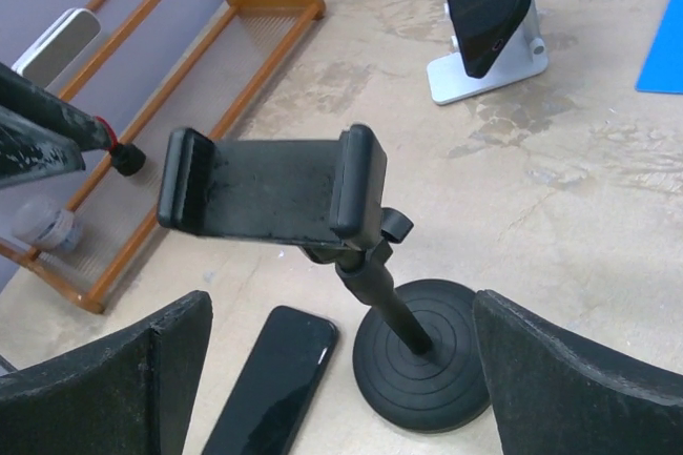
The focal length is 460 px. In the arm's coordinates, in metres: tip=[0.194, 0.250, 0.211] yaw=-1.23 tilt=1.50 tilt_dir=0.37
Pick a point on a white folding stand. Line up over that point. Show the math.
White folding stand: at (522, 61)
Going straight down, the gripper lands at: (465, 430)
Gap right in the picture ≈ 0.107 m
Gap up in the picture ≈ 0.321 m
Picture right, in the arm's axes = (cos(yaw), sin(yaw)) = (cos(-1.23), sin(-1.23)) = (0.334, -0.942)
Picture up, in the arm's axes = (-sin(yaw), cos(yaw)) = (0.942, 0.334)
Move = gap right × picture right + gap up × picture up = 0.107 × (0.334, -0.942) + 0.321 × (0.942, 0.334) = (0.338, 0.006) m
Target = tip + move = (0.194, 0.250) + (0.338, 0.006) = (0.532, 0.256) m
Distance to move = √(0.338² + 0.006²) = 0.338 m
Already lined up (within 0.02 m)? 0.338 ≥ 0.02, so no
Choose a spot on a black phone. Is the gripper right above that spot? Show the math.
Black phone: at (271, 395)
Going straight down, the gripper lands at: (465, 430)
Gap right in the picture ≈ -0.146 m
Gap up in the picture ≈ 0.039 m
Picture right, in the arm's axes = (cos(yaw), sin(yaw)) = (cos(-1.23), sin(-1.23)) = (0.334, -0.942)
Picture up, in the arm's axes = (-sin(yaw), cos(yaw)) = (0.942, 0.334)
Move = gap right × picture right + gap up × picture up = -0.146 × (0.334, -0.942) + 0.039 × (0.942, 0.334) = (-0.012, 0.151) m
Target = tip + move = (0.194, 0.250) + (-0.012, 0.151) = (0.182, 0.401) m
Distance to move = √((-0.012)² + 0.151²) = 0.151 m
Lined up (within 0.02 m)? 0.151 ≥ 0.02, so no
